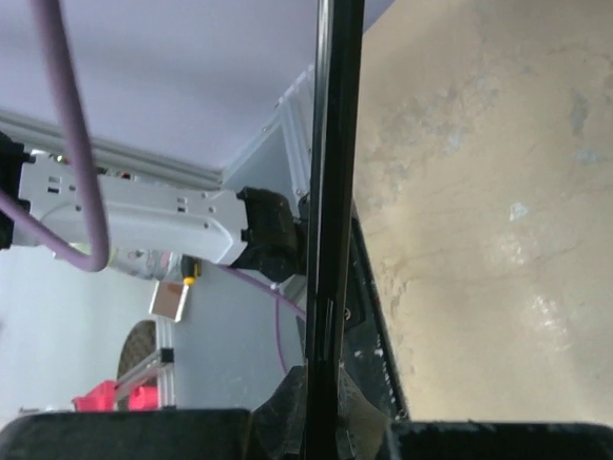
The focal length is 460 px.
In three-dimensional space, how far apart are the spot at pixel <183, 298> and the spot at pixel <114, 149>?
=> It comes to 29.8 centimetres.
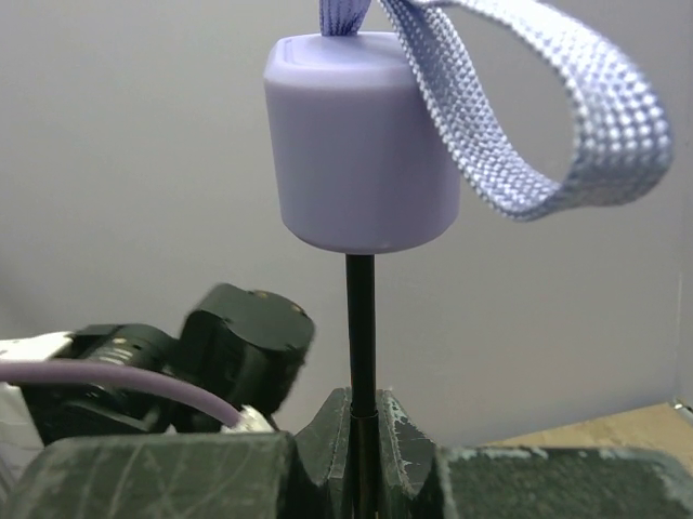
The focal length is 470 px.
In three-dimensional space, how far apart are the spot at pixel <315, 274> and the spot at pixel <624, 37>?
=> It comes to 46.6 centimetres.
